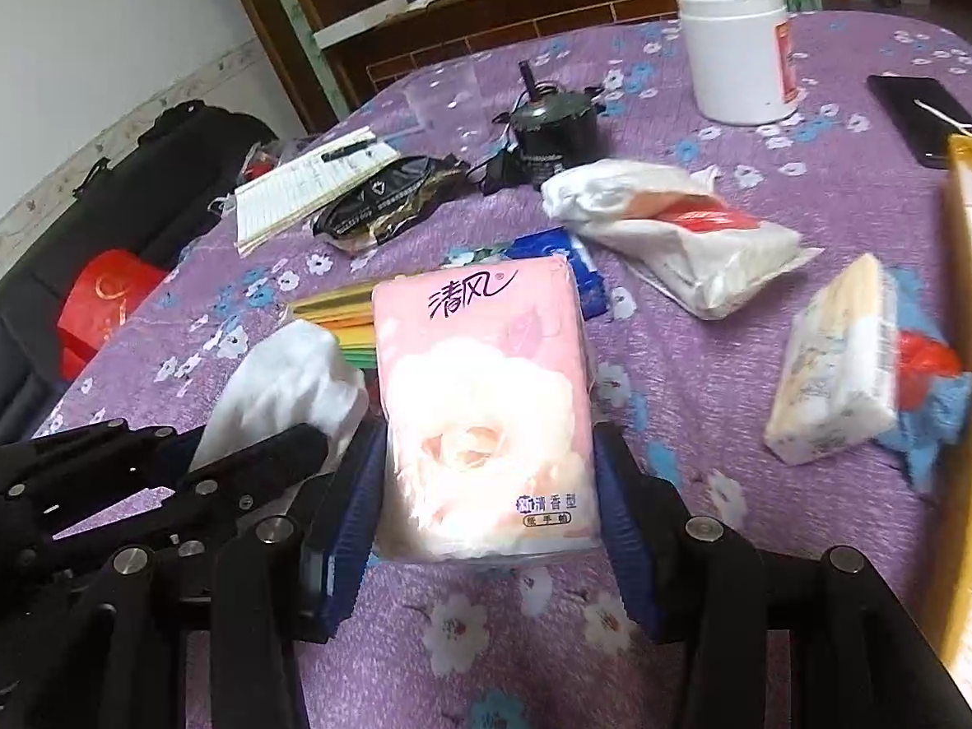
Would the pink tissue pack make it through a 8 centimeters-wide passage? Yes.
